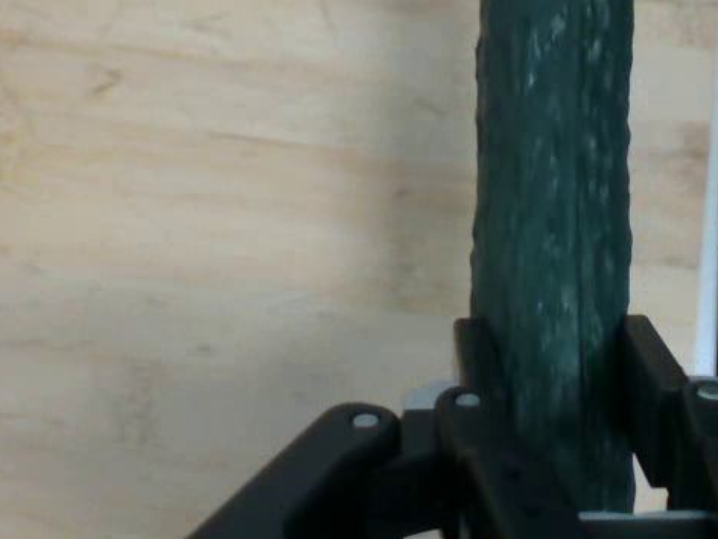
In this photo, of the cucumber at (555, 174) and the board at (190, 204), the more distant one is the board.
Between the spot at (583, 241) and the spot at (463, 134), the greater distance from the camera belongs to the spot at (463, 134).
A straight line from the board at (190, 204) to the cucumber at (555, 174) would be 13.9cm long.
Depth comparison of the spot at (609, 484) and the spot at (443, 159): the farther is the spot at (443, 159).
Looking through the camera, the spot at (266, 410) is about 27.5cm away.
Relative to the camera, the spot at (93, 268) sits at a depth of 28.5cm.
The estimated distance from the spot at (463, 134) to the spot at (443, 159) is 1.0cm.
